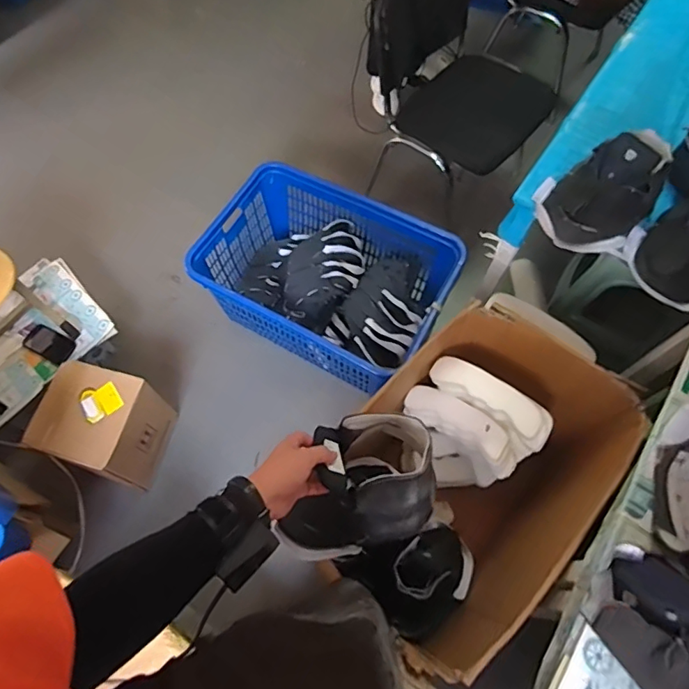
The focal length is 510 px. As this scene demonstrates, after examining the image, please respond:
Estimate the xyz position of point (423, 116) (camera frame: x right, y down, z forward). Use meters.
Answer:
(0.279, -0.809, 1.755)

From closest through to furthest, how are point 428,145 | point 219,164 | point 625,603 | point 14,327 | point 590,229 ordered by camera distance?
point 625,603 < point 590,229 < point 14,327 < point 428,145 < point 219,164

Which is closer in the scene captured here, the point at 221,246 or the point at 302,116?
the point at 221,246

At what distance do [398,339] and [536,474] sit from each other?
0.503 m

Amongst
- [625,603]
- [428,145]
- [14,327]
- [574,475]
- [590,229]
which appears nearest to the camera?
[625,603]

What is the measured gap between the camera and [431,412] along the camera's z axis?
1364mm

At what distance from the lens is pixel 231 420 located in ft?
6.398

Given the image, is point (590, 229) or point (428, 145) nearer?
point (590, 229)

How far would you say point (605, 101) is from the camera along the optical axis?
1.260 metres

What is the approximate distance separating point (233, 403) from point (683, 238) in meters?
1.480

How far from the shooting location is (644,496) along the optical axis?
891mm

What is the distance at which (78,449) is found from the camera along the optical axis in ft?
4.245

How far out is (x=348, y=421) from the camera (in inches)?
30.20

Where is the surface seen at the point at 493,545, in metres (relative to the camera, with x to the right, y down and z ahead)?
(0.390, 0.527, 1.460)

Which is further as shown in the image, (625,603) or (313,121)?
(313,121)

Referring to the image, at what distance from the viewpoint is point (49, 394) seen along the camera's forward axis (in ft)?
4.379

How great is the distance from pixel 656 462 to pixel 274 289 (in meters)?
1.137

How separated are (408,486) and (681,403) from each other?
1.672ft

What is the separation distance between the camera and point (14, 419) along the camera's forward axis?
1424 mm

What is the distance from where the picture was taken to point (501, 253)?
132.2cm

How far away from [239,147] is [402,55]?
85.6 centimetres

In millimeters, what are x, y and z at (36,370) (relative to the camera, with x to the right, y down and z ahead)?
(-932, 77, 1477)

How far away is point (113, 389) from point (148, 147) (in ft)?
4.085
